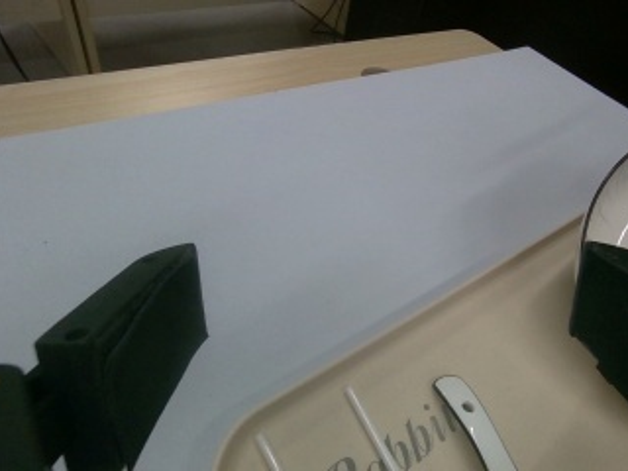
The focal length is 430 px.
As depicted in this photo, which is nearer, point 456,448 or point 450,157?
point 456,448

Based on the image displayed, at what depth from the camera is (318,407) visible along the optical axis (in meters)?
0.199

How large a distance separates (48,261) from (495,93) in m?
0.438

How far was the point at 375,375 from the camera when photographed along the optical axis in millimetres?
212

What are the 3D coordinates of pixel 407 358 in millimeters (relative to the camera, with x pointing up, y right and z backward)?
(-65, 49, -222)

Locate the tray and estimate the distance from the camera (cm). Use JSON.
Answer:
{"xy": [519, 324], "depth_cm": 24.7}

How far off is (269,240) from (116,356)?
0.677 ft

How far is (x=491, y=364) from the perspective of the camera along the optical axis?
22.7cm

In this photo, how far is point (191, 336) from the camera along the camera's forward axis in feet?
0.278

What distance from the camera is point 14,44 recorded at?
4.101ft

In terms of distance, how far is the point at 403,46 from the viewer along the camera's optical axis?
0.545 meters

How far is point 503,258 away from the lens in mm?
271

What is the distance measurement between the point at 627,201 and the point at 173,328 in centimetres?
27.0

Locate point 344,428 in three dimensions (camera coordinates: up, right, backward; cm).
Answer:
(-8.9, 1.4, -19.4)

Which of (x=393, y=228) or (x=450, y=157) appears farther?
(x=450, y=157)

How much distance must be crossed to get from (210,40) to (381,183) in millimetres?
1731

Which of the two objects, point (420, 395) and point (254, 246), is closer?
point (420, 395)

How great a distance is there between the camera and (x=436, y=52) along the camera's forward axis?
1.805 ft
